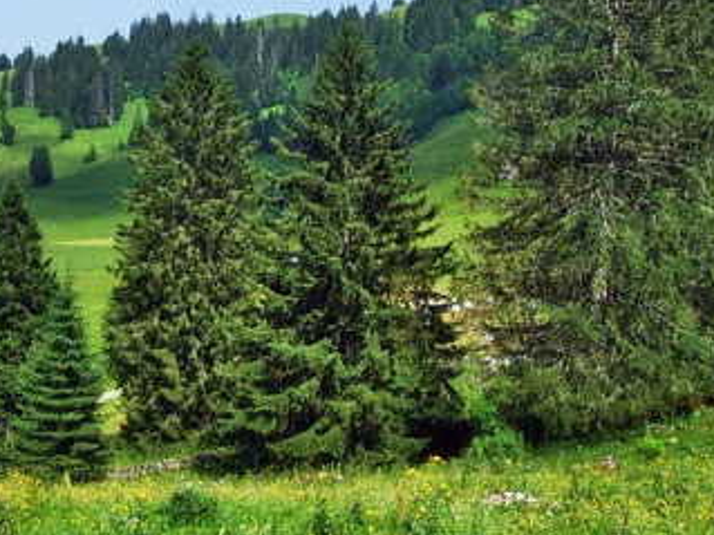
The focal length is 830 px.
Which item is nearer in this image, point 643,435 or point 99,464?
point 643,435

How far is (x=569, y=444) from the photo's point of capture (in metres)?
23.6

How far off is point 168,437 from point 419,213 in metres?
17.5

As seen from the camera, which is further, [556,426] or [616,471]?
[556,426]

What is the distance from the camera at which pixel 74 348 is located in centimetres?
3329

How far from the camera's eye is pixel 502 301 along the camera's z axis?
79.8 ft

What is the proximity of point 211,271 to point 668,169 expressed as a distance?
830 inches

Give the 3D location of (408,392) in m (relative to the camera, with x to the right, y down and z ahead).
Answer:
(1.52, 3.84, 26.65)

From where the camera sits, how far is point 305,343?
1073 inches

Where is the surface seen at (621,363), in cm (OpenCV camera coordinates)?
(690, 247, 2324)

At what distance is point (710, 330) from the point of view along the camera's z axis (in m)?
24.8

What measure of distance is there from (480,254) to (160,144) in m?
19.0

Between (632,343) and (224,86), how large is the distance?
23954 millimetres

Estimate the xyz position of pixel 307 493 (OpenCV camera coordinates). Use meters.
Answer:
(-1.04, 4.51, 17.20)

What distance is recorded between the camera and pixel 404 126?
2783cm

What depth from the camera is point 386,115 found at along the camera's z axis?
87.7ft

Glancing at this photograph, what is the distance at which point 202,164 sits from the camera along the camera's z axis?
3842 cm

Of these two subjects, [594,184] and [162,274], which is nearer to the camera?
[594,184]

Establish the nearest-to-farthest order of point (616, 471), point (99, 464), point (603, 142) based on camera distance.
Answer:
point (616, 471) < point (603, 142) < point (99, 464)

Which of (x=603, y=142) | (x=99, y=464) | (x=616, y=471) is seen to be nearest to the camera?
(x=616, y=471)

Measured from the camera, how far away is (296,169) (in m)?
27.5

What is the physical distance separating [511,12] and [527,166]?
489 cm

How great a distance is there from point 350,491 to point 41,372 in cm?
1983
